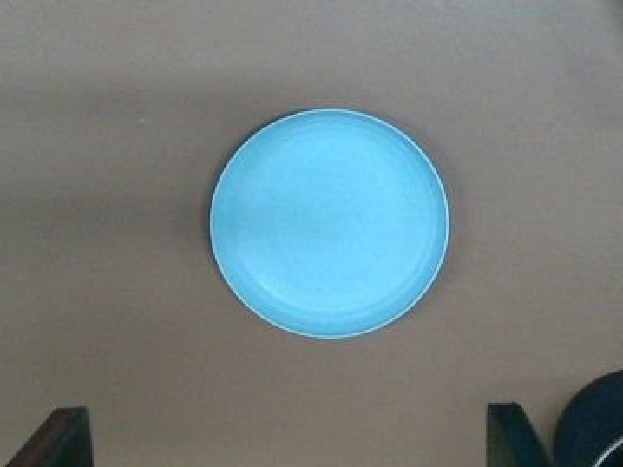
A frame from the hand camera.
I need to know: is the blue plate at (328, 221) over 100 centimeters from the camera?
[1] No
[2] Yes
1
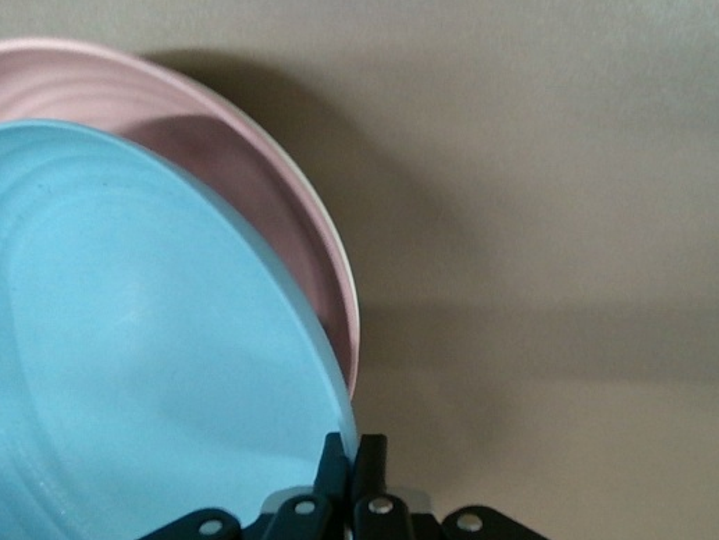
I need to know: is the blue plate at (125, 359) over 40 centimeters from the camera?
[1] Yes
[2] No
2
